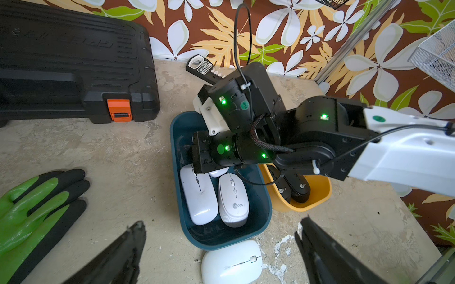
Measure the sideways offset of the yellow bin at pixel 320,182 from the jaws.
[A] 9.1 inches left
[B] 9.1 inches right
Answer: B
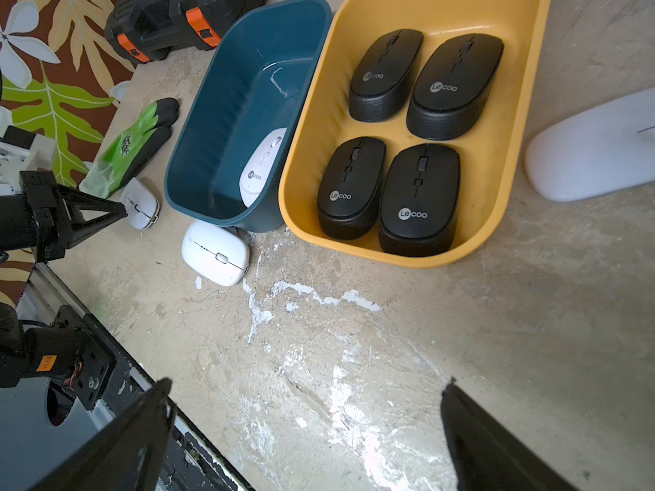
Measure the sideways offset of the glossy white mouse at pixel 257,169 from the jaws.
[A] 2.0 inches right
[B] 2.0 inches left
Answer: B
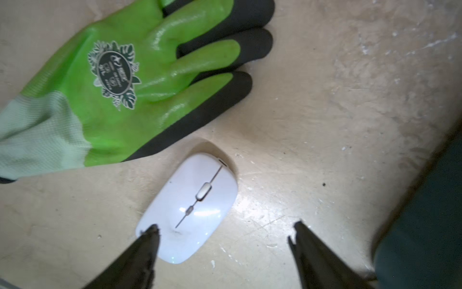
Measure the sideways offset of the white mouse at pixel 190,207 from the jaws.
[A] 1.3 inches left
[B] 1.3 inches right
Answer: A
